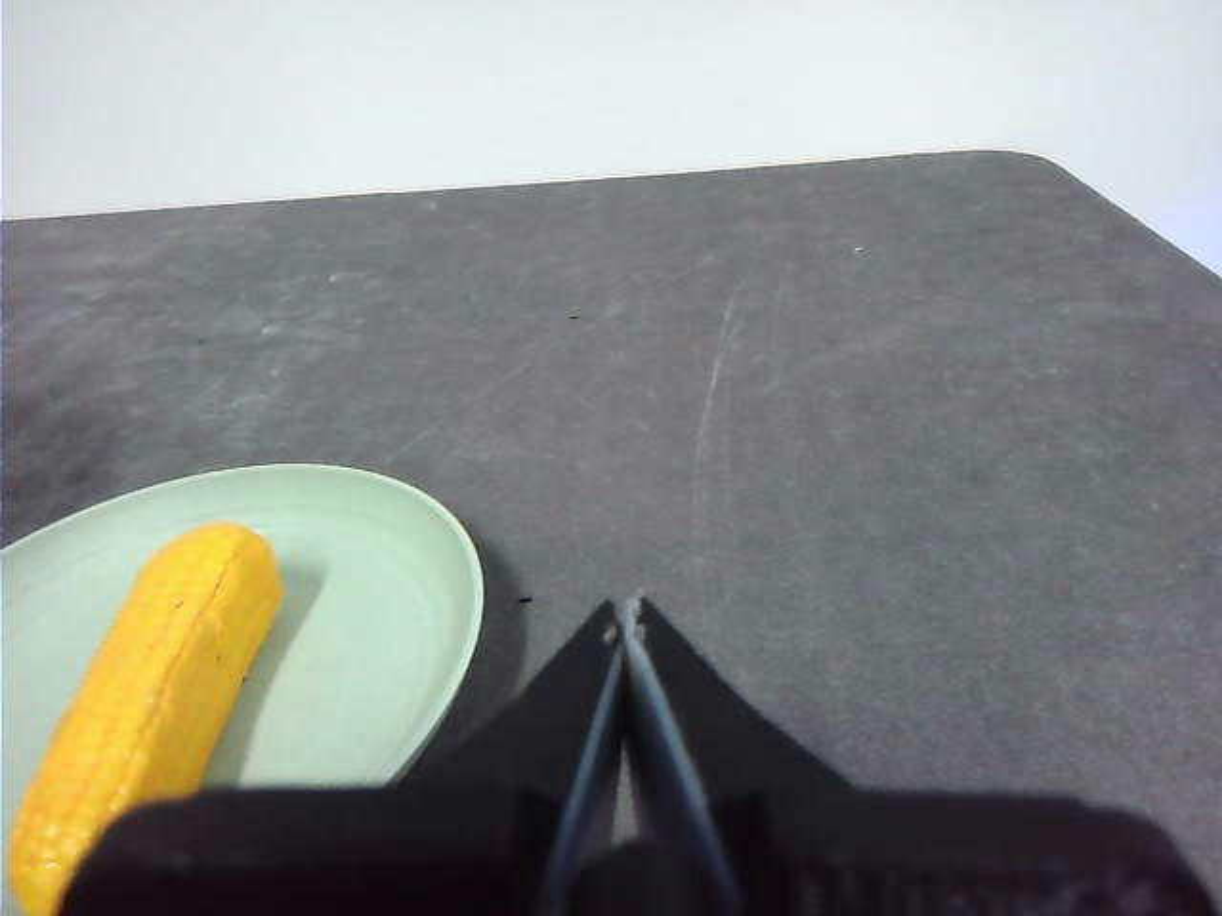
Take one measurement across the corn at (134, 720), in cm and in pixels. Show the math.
Actual size: about 4.0 cm
Endpoints: (79, 691), (209, 760)
Size in the image = sqrt((209 - 79)^2 + (760 - 691)^2) = 147 px
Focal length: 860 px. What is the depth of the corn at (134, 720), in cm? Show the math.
Distance = focal length * actual size / size in the image = 860 * 4.0 / 147 = 23.4 cm
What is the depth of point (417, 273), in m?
0.587
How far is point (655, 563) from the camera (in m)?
0.324
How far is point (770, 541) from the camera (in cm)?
32.9
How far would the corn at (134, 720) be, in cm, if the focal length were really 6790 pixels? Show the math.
Distance = focal length * actual size / size in the image = 6790 * 4.0 / 147 = 184.8 cm
